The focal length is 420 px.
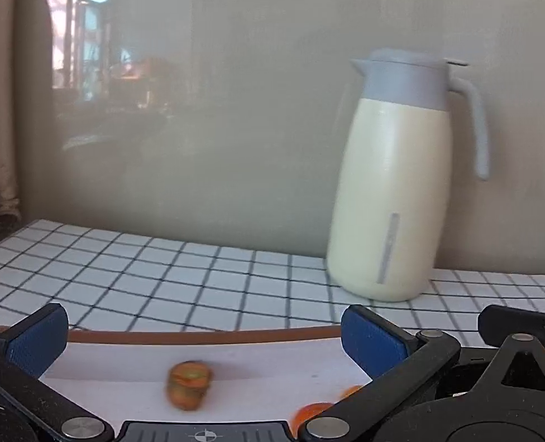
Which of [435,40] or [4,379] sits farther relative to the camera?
[435,40]

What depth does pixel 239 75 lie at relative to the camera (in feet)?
1.747

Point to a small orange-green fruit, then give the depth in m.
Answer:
(189, 384), 0.267 m

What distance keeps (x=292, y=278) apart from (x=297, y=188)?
0.136m

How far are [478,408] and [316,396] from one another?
0.252 m

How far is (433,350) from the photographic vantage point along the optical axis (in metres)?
0.091

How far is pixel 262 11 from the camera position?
504mm

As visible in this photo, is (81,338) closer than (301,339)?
Yes

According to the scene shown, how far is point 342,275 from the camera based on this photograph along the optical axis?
18.61 inches

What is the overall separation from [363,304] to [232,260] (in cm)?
17.5

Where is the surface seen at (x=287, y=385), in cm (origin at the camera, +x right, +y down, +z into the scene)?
(1.4, 12.6, 30.6)

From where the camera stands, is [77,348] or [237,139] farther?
[237,139]

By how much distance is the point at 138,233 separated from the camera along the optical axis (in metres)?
0.606

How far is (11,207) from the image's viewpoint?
0.569 m

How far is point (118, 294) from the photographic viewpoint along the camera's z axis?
1.345ft

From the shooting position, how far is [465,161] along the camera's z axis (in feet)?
1.792

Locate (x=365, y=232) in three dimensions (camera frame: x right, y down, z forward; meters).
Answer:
(0.100, 0.013, 0.442)

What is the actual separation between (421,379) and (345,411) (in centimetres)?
2.0
